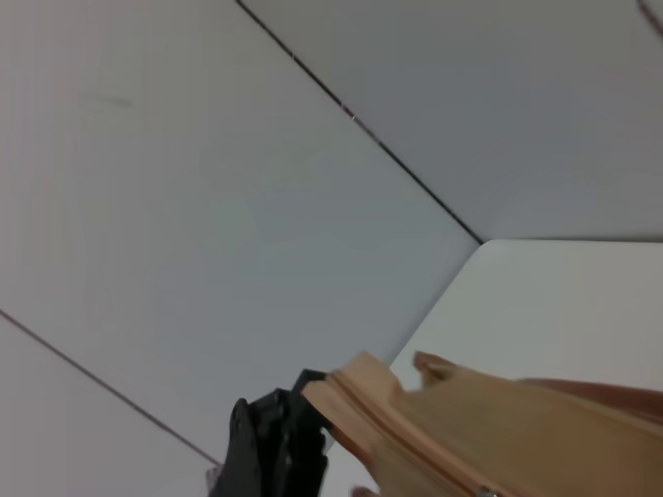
Query: Which is further off, the point at [388, 338] or the point at [12, 199]?
Result: the point at [388, 338]
Query: Which is further off, the point at [506, 108] or the point at [136, 128]?
Result: the point at [136, 128]
Query: Estimate how far from the lens the point at [271, 270] is.
Result: around 722 millimetres
